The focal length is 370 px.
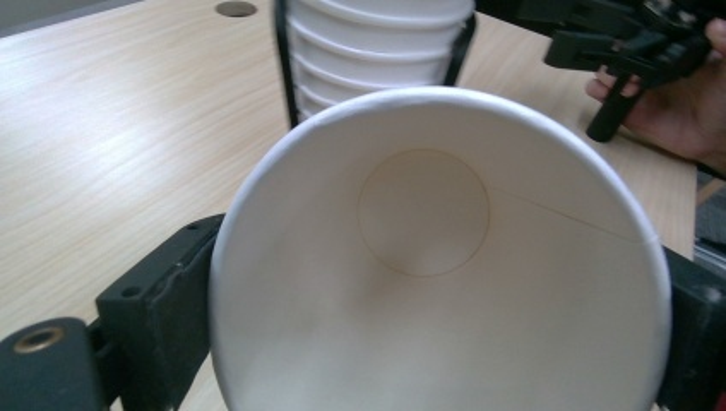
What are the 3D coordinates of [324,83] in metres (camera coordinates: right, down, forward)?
(-0.018, -0.056, 0.170)

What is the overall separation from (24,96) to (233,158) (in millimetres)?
189

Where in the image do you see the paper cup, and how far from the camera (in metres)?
[428,256], 0.103 metres

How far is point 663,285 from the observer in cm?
6.1

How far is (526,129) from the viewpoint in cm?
6.2

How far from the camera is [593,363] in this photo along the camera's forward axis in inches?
2.85

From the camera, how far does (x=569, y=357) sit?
0.077 metres

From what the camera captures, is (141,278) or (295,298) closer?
(141,278)

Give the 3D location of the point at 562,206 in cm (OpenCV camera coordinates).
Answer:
(4.0, 0.0, 7.5)

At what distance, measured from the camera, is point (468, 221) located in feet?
0.322

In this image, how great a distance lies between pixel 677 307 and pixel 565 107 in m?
0.382

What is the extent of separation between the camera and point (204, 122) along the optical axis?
0.308m

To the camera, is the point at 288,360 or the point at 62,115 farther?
the point at 62,115

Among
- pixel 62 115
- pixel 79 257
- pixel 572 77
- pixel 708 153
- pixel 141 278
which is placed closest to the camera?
pixel 141 278

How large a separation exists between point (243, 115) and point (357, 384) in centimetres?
27.7

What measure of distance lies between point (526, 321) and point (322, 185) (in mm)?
57

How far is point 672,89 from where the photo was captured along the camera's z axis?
311mm

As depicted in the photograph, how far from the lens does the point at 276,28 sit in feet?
0.539
